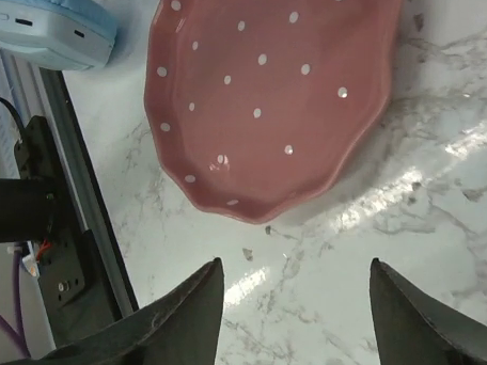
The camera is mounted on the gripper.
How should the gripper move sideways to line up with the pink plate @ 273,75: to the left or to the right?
left
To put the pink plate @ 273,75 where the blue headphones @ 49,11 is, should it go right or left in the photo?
left
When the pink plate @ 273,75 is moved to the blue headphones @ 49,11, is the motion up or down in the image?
up
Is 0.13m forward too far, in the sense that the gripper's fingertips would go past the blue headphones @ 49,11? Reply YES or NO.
NO
